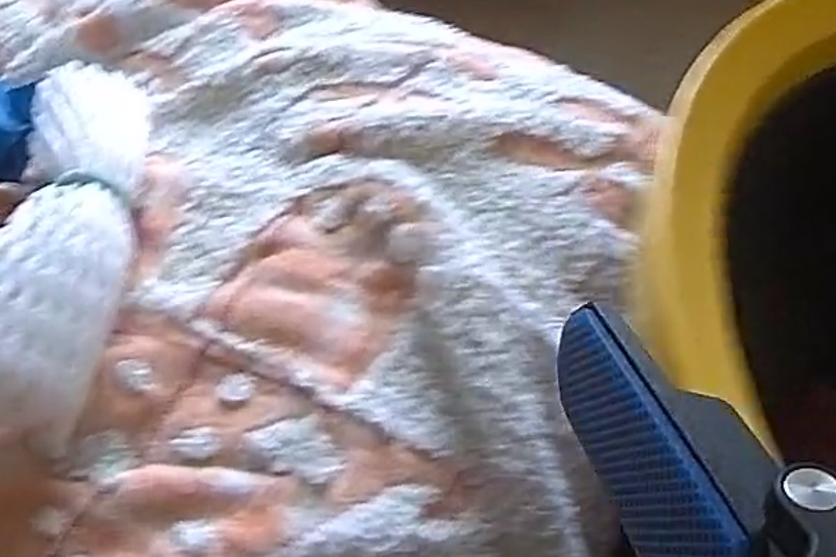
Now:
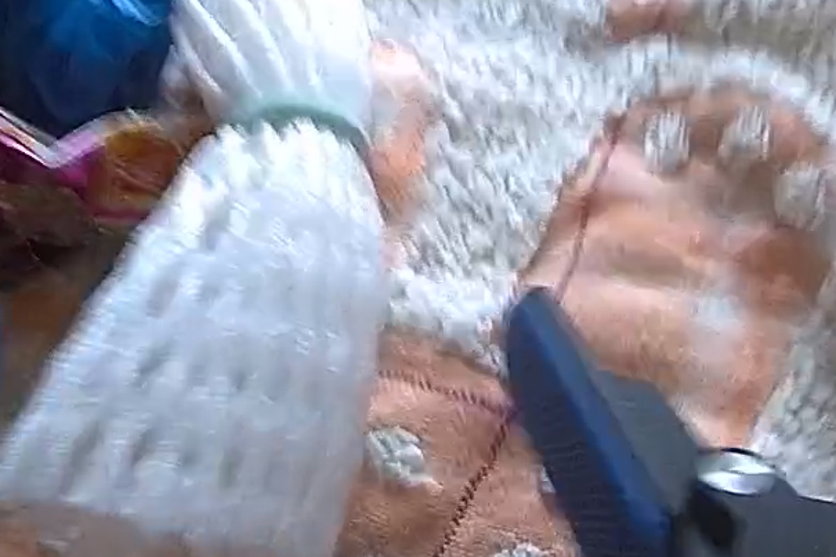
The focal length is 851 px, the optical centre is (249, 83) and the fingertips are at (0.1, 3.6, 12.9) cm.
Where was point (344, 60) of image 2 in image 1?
[122, 153]
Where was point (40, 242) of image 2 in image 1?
out of view
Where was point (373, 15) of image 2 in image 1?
[160, 138]
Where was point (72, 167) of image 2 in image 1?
out of view
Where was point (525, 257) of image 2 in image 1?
[225, 273]
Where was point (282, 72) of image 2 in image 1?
[82, 158]
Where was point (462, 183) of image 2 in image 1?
[194, 234]
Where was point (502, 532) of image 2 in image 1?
[193, 420]
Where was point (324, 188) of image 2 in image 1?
[95, 215]
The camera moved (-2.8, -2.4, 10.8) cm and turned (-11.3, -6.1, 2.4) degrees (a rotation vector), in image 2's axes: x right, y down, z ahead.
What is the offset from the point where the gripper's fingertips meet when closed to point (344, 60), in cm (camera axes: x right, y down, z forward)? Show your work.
Match in image 1: (122, 153)
Lens distortion: small
Without the rotation = (122, 153) rotated by (11.3, 6.1, -2.4) degrees = (213, -12)
Shift in x = 213 - 344 = -131 px
Pixels from centre = 213 - 249 = -36 px
Depth = (focal length * move right - pixels from centre * move ahead) / shift = (851 * (-2.8) - (-36) * 10.8) / (-131) = (-2382.8 - (-388.8)) / (-131) = -1994 / (-131) = 15.2 cm
Right of the camera = (x - centre x) * depth / focal length = (344 - 249) * 15.2 / 851 = 1.7 cm
Down from the camera = (y - centre y) * depth / focal length = (60 - 83) * 15.2 / 851 = -0.4 cm
Offset = (right, down, depth) - fingertips = (1.7, -0.4, 15.2) - (0.1, 3.6, 12.9) = (1.6, -4.0, 2.3) cm
Between the fingers? no
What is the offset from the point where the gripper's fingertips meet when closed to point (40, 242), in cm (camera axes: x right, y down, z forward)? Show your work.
Match in image 1: out of view, so can't triangulate
Estimated depth ~ 16.4 cm
Right of the camera ~ -4.2 cm
Down from the camera ~ 3.2 cm
Offset = (right, down, depth) - fingertips = (-4.2, 3.2, 16.4) - (0.1, 3.6, 12.9) = (-4.3, -0.4, 3.5) cm
Between the fingers? no
